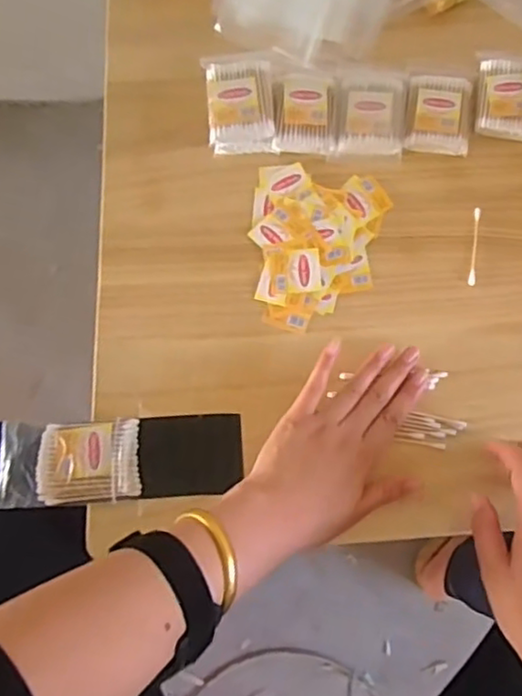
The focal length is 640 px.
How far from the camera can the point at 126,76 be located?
1.996 ft

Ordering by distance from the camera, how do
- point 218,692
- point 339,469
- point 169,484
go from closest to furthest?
1. point 339,469
2. point 169,484
3. point 218,692

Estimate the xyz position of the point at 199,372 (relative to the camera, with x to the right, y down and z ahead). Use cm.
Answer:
(-4.8, 1.9, 53.8)

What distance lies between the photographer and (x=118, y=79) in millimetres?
608

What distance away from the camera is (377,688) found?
0.920 metres

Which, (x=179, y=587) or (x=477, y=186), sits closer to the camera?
(x=179, y=587)

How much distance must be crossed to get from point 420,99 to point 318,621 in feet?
2.406

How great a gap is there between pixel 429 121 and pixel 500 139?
0.216ft

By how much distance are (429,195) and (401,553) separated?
0.601 m

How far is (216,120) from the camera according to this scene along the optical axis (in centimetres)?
55.2

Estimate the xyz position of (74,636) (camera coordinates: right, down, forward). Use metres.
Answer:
(-0.087, 0.138, 0.332)

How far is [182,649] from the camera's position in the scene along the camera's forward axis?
37.2 cm

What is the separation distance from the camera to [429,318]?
0.526 m

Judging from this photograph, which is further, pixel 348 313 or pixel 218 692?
pixel 218 692

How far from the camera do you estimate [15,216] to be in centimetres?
111.7

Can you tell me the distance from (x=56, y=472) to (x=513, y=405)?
0.361 m

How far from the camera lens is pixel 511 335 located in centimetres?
51.1

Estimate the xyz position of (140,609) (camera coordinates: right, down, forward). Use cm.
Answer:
(-6.1, 13.6, 35.4)

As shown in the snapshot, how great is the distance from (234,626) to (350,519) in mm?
549

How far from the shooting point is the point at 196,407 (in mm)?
532

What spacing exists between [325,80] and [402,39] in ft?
0.285

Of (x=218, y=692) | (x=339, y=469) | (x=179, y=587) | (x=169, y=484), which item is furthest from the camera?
(x=218, y=692)

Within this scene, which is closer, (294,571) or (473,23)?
(473,23)
